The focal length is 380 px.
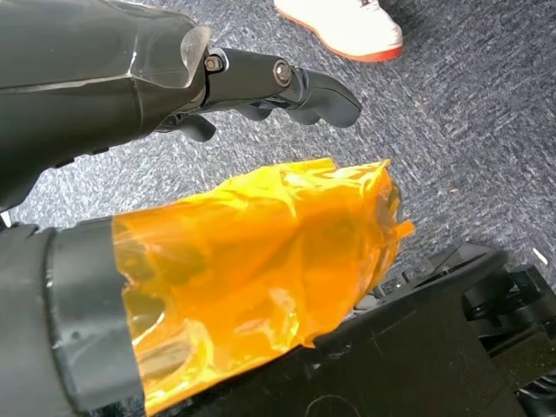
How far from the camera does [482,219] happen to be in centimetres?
44.5

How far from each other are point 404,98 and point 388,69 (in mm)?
47

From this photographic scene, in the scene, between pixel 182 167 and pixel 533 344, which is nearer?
pixel 533 344

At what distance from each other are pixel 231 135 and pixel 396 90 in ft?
0.888

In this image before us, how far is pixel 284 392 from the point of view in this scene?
105 mm

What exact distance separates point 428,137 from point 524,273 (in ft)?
1.089

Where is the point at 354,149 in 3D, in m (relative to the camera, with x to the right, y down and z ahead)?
(0.105, -0.081, 0.523)

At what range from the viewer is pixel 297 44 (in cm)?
57.8

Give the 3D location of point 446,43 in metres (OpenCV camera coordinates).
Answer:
(0.209, -0.207, 0.475)

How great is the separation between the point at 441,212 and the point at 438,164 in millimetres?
59

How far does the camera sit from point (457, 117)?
46.5 centimetres

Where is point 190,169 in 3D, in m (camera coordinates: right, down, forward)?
(-0.160, -0.071, 0.676)

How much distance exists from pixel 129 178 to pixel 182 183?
0.156 m

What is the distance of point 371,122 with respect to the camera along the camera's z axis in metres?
0.514

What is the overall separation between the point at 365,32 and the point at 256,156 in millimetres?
237

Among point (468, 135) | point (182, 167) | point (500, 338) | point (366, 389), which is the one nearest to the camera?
point (366, 389)

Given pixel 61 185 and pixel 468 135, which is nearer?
pixel 468 135

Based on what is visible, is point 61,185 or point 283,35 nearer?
point 283,35

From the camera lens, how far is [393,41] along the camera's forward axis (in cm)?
46.5

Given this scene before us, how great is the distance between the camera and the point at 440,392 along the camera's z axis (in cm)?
12.7

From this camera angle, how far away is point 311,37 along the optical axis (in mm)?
566

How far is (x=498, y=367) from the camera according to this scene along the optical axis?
0.146 m

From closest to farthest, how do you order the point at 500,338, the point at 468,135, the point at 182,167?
the point at 500,338 → the point at 468,135 → the point at 182,167
